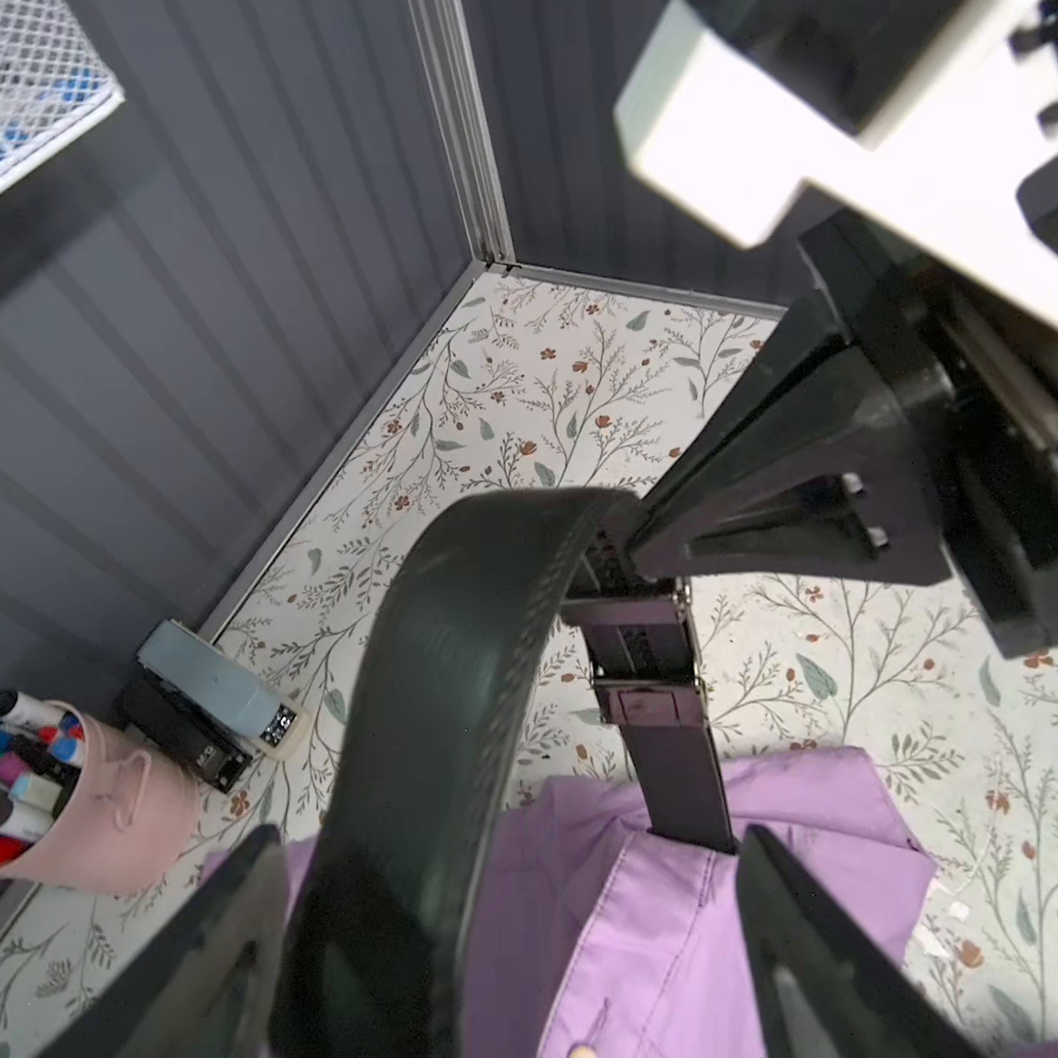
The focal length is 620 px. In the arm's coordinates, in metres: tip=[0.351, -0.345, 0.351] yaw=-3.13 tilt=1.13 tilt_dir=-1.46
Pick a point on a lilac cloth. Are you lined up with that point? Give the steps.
Lilac cloth: pixel (604, 953)
Where the gripper would land if it went straight down: (509, 857)
Gap right in the picture ≈ -0.004 m
Gap up in the picture ≈ -0.001 m
Picture right, in the arm's axes = (cos(yaw), sin(yaw)) = (cos(-3.13), sin(-3.13)) = (-1.000, -0.012)
Picture up, in the arm's axes = (-sin(yaw), cos(yaw)) = (0.012, -1.000)
Move = gap right · picture right + gap up · picture up = -0.004 · (-1.000, -0.012) + (-0.001) · (0.012, -1.000) = (0.004, 0.001) m
New position = tip + move = (0.351, -0.345) + (0.004, 0.001) = (0.355, -0.344) m
Length of the move = √(0.004² + 0.001²) = 0.004 m
Lined up (within 0.02 m)? 0.004 < 0.02, so yes
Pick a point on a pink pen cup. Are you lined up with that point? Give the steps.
Pink pen cup: pixel (115, 842)
Where the gripper would land if it went straight down: (509, 857)
Gap right in the picture ≈ -0.311 m
Gap up in the picture ≈ 0.064 m
Picture right, in the arm's axes = (cos(yaw), sin(yaw)) = (cos(-3.13), sin(-3.13)) = (-1.000, -0.012)
Picture up, in the arm's axes = (-sin(yaw), cos(yaw)) = (0.012, -1.000)
Move = gap right · picture right + gap up · picture up = -0.311 · (-1.000, -0.012) + 0.064 · (0.012, -1.000) = (0.312, -0.060) m
New position = tip + move = (0.351, -0.345) + (0.312, -0.060) = (0.663, -0.405) m
Length of the move = √(0.312² + (-0.060)²) = 0.318 m
Lined up (within 0.02 m)? 0.318 ≥ 0.02, so no
